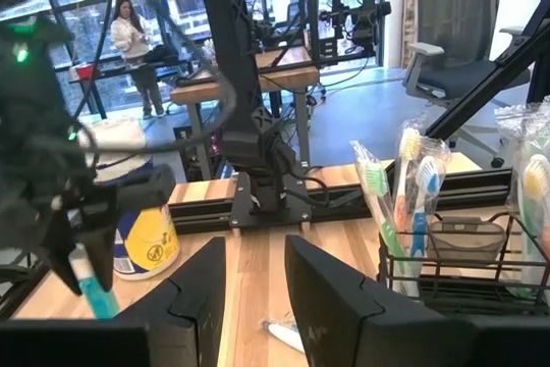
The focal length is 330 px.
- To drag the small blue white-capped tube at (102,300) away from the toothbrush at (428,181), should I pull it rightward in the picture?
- no
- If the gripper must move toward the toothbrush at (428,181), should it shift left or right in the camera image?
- right
